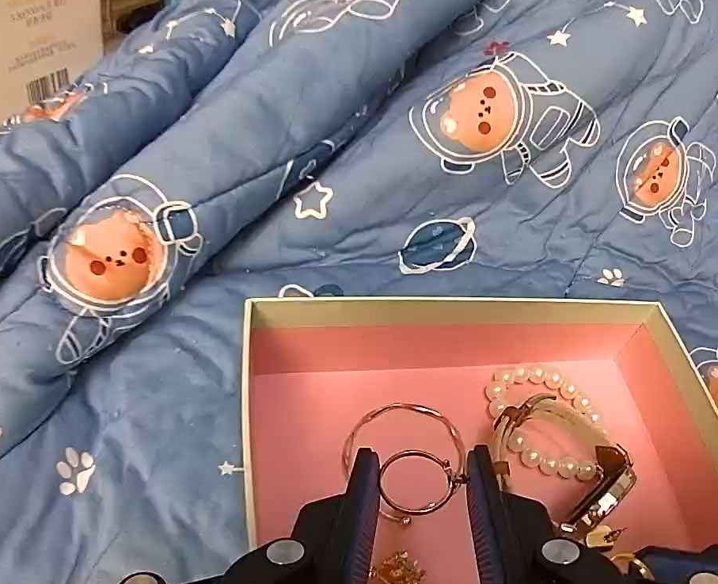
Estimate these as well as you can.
Q1. Say the depth of the point at x=184, y=143. Use meters. Answer in JSON.
A1. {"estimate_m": 0.202}

Q2. Nearer to camera: the point at x=55, y=82, or the point at x=479, y=202? Answer in JSON.
A2. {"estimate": "point at x=479, y=202"}

Q3. Estimate the camera's range to the point at x=142, y=348. Use meters. Answer in JSON.
A3. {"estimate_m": 0.204}

Q4. From where this photo was taken, how far away is the point at x=643, y=453? Use meters. Answer in JSON.
A4. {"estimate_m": 0.205}

Q5. Give me the depth of the point at x=196, y=28. Use meters. Answer in JSON.
A5. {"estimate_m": 0.255}

